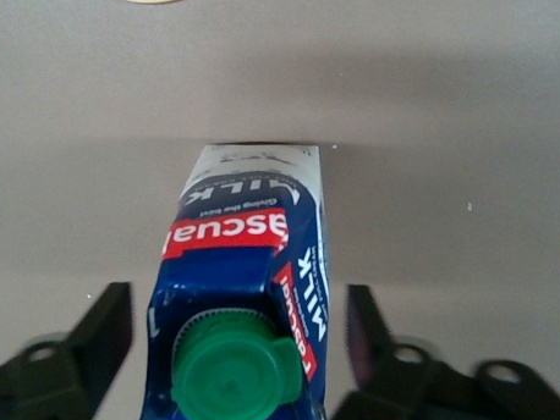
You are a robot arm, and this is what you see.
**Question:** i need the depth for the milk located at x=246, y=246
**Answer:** The milk located at x=246, y=246 has a depth from the camera of 14.5 cm.

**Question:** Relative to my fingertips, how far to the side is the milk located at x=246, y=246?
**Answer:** Compared with the fingertips, the milk located at x=246, y=246 sits off to the side by 0.4 cm to the right.

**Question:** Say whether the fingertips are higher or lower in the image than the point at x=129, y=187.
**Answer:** The fingertips are lower in the image.

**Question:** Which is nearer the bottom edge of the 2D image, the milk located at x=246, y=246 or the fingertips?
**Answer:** The fingertips are nearer the bottom of the 2D image than the milk located at x=246, y=246.

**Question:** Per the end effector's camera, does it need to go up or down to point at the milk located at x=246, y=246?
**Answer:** To face the milk located at x=246, y=246 head-on, the arm should shift in its camera frame up.

